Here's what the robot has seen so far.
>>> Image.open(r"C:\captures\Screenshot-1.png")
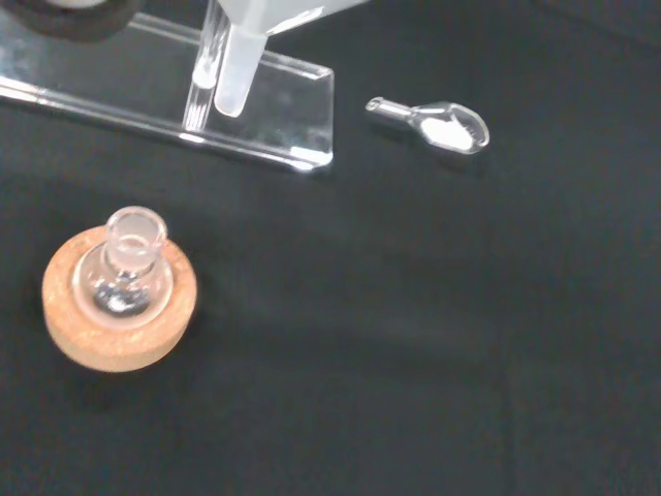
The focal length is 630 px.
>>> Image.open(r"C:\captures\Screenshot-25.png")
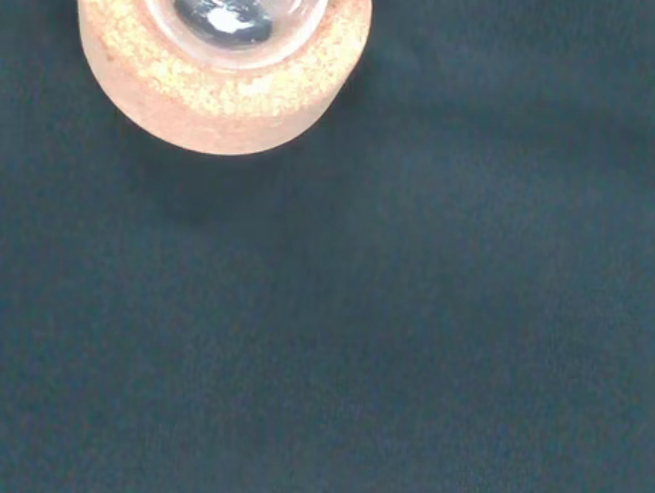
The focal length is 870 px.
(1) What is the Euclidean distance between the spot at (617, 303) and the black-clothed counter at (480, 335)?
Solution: ~49 mm
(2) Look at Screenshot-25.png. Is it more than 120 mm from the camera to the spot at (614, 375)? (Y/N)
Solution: Y
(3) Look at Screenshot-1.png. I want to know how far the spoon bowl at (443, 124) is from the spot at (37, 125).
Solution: ~303 mm
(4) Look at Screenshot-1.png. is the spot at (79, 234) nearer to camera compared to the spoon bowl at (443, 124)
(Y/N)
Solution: Y
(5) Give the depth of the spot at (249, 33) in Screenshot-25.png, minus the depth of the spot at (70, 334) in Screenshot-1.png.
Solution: -97 mm
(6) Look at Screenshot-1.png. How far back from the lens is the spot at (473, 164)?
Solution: ~528 mm
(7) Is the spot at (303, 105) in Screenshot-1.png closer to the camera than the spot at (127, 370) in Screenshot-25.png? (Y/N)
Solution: N
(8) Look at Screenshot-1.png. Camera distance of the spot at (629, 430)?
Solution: ~458 mm
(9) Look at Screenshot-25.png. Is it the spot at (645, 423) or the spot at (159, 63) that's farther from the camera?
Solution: the spot at (645, 423)
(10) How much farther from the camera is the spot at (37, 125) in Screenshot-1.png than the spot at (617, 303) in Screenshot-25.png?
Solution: 131 mm
